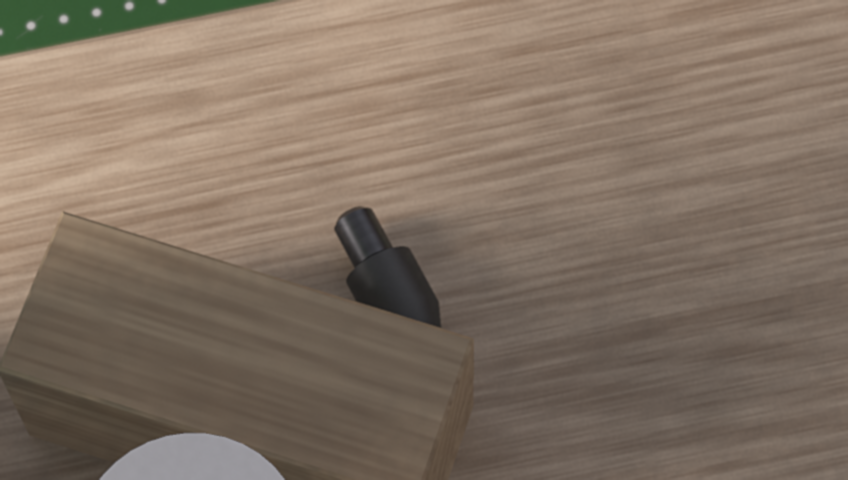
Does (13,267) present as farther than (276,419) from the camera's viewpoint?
Yes

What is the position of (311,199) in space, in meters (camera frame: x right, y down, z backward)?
(-0.026, -0.009, -0.631)

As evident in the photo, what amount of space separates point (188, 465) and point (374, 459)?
194 millimetres

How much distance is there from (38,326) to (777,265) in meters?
0.169

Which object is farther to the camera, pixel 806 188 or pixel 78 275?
pixel 806 188

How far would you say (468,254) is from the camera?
2.054ft

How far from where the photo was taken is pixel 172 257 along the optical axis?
57.7 centimetres

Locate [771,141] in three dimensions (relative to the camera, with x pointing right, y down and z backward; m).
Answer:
(0.080, -0.023, -0.635)

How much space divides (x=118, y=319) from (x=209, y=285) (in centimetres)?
2.0

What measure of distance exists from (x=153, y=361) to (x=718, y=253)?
137 mm

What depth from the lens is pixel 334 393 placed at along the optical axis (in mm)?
565

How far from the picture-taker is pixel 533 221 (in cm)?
62.9

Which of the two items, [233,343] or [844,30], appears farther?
[844,30]

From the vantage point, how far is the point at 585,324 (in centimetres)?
62.0

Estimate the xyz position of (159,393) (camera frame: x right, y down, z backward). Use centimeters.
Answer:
(-5.4, 3.1, -56.6)

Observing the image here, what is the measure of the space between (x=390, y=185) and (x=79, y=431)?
0.094 metres

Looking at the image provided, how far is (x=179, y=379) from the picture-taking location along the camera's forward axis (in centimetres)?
56.7

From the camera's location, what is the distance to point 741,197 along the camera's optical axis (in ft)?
2.068

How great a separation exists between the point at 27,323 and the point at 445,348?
87 millimetres

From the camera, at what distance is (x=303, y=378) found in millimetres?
566

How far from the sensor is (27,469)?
23.97 inches
